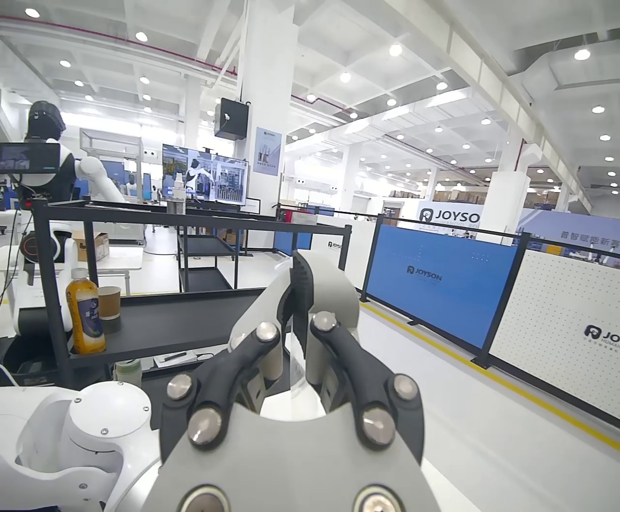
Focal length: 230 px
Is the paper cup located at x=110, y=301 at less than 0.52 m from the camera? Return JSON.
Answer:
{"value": false}
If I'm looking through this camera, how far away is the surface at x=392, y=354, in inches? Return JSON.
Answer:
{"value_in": 77.6}
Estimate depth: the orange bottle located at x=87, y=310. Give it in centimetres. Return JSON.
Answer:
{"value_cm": 51.5}
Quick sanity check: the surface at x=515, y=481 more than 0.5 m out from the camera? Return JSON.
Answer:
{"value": true}
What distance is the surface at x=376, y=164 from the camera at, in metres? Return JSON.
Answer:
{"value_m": 5.638}
